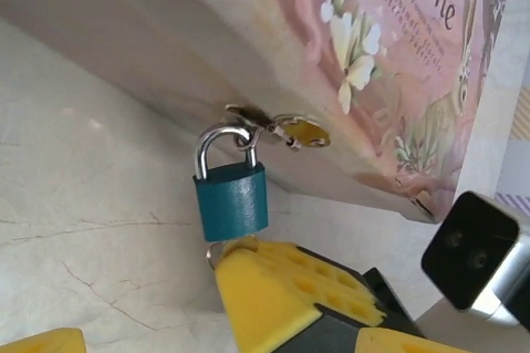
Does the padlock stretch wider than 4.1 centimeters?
No.

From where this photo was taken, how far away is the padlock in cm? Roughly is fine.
14

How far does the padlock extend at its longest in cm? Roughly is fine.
4

